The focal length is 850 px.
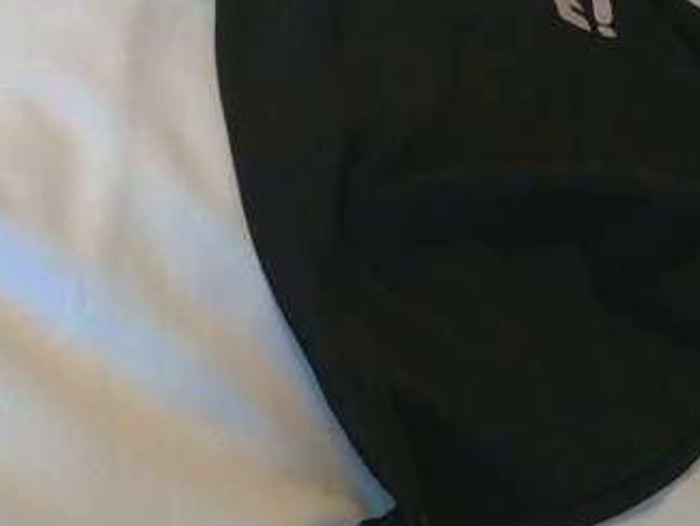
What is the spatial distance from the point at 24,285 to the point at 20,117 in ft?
0.186

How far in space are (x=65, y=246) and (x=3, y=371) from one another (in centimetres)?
3.9

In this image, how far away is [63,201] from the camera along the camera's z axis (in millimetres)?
217

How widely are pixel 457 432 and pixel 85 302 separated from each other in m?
0.099

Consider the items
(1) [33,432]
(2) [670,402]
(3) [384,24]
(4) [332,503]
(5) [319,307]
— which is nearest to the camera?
(1) [33,432]

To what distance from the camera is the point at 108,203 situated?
0.223 m

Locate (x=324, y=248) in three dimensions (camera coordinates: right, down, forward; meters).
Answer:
(-0.007, -0.003, 0.235)

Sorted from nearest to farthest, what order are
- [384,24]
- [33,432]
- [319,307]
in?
1. [33,432]
2. [319,307]
3. [384,24]

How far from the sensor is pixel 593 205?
11.44 inches

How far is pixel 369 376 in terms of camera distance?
0.215 metres

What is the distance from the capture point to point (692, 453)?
0.269m

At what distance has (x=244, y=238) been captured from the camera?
0.234 meters

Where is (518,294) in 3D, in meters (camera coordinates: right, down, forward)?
(0.053, 0.010, 0.267)

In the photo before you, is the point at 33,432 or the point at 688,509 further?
the point at 688,509

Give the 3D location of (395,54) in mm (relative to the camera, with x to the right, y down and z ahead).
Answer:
(17, -76, 321)

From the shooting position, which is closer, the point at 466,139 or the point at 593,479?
the point at 593,479

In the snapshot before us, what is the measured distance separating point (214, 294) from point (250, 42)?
10.4 cm

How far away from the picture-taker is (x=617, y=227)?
11.73 inches

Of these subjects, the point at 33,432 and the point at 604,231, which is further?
the point at 604,231

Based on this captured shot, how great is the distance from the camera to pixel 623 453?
9.84 inches

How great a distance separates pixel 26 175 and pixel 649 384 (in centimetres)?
20.0

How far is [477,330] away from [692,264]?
0.367 ft

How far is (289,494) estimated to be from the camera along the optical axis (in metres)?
0.194
